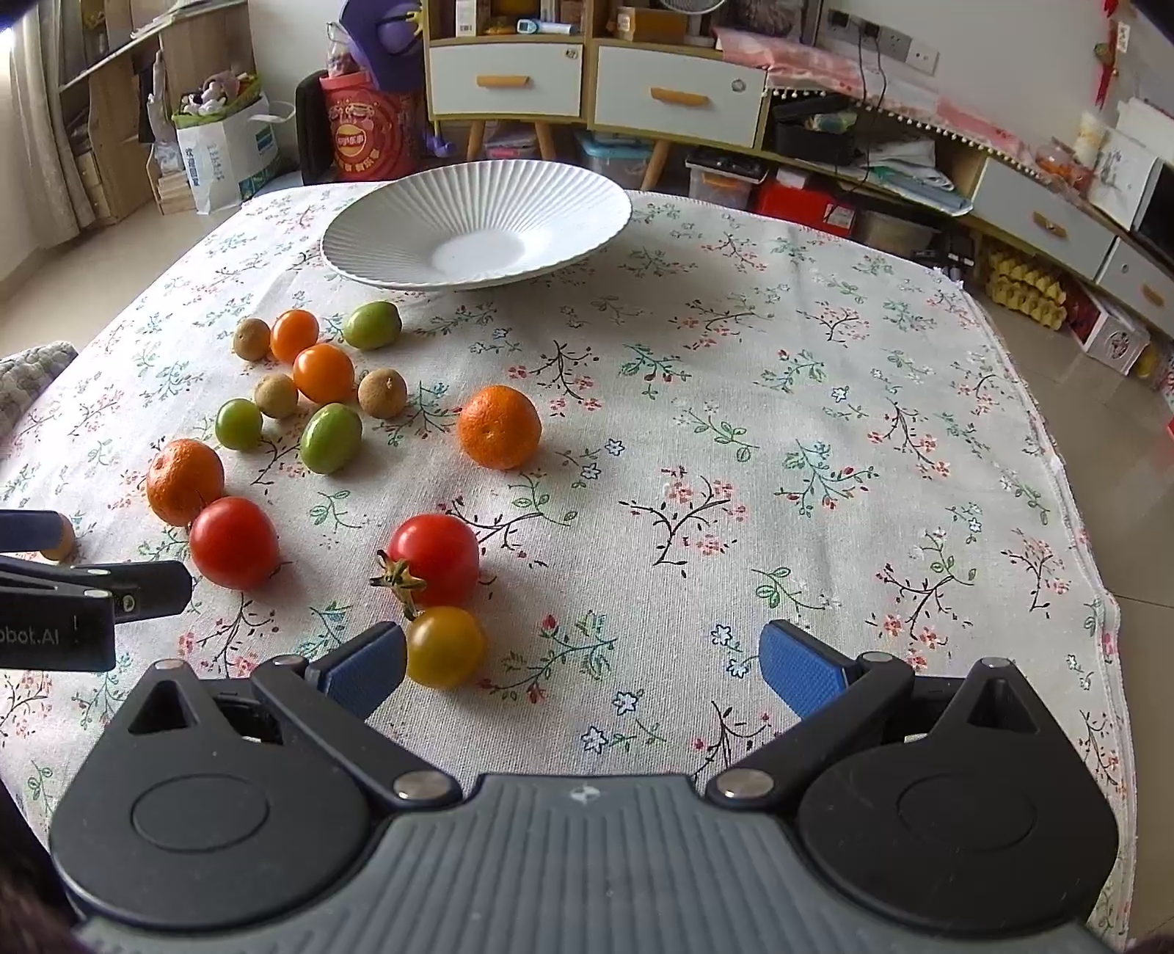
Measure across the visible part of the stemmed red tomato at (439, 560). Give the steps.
True size: about 3.4 cm
Endpoints: (384, 563), (479, 558)
Apparent size = sqrt((479 - 384)^2 + (563 - 558)^2) = 95 px
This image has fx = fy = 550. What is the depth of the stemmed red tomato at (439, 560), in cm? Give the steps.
Distance = focal length * true size / apparent size = 550 * 3.4 / 95 = 19.7 cm
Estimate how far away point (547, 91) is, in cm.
94.8
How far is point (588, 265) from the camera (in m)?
0.356
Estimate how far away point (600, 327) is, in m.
0.308
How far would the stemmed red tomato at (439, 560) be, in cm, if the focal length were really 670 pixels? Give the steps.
Distance = focal length * true size / apparent size = 670 * 3.4 / 95 = 24.0 cm
